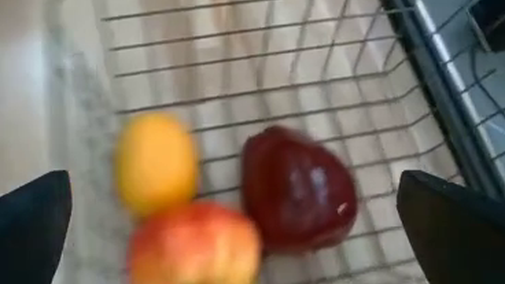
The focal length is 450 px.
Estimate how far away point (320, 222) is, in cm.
26.2
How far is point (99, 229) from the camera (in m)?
0.32
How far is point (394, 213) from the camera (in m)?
0.34
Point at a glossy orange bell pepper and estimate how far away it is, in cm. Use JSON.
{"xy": [195, 246], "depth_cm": 24.3}
